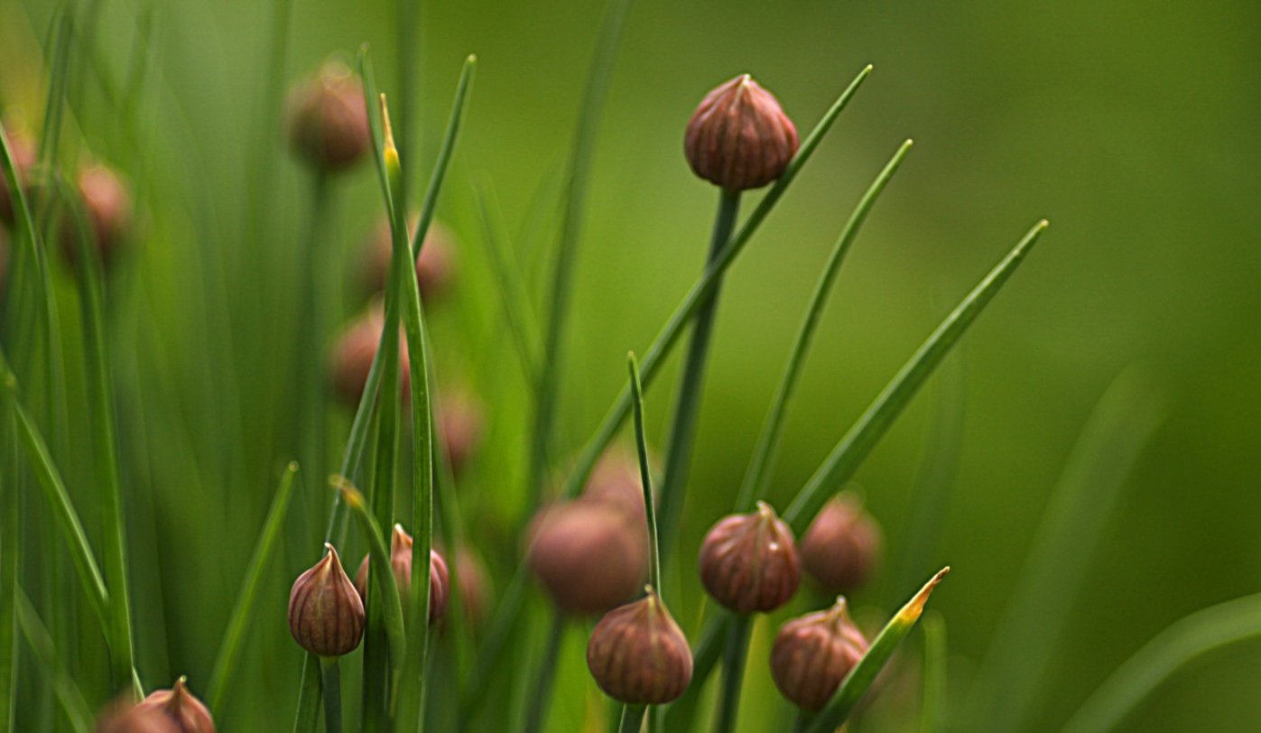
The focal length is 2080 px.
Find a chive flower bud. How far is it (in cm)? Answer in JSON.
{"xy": [639, 654], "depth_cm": 22.6}
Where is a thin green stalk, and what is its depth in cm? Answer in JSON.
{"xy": [105, 453], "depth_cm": 23.7}
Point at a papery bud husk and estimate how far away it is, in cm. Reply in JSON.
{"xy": [588, 555], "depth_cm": 25.2}
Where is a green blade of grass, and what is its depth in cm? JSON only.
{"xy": [701, 292], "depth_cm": 25.0}
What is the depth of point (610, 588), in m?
0.255
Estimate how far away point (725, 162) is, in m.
0.247
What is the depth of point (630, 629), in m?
0.228
